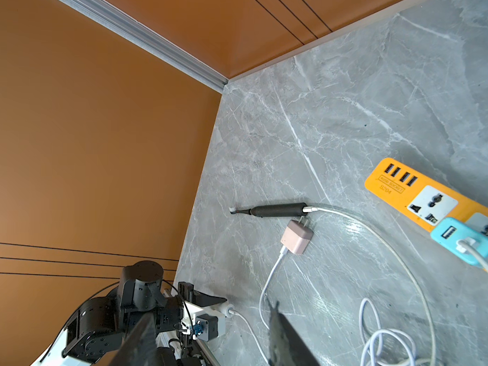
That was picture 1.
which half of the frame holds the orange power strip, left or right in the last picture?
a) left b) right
b
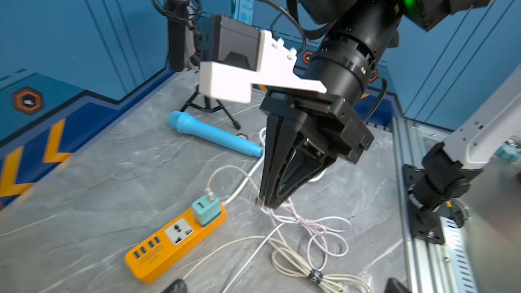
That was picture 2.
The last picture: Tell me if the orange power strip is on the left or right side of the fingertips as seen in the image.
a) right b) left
b
